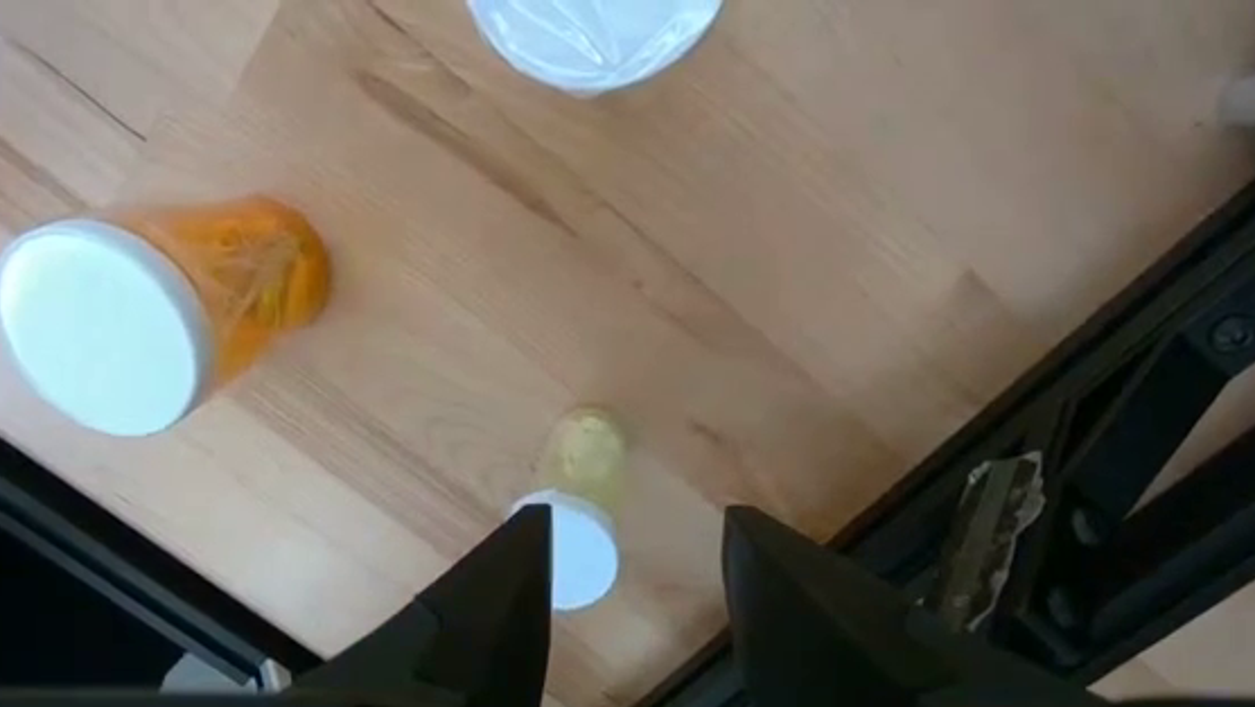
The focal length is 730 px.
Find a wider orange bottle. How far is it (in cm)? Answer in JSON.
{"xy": [145, 294], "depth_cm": 13.7}
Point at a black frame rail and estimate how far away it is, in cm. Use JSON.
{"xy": [1220, 274], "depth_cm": 16.1}
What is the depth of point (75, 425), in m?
0.232
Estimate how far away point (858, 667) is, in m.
0.066
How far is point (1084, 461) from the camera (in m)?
0.156
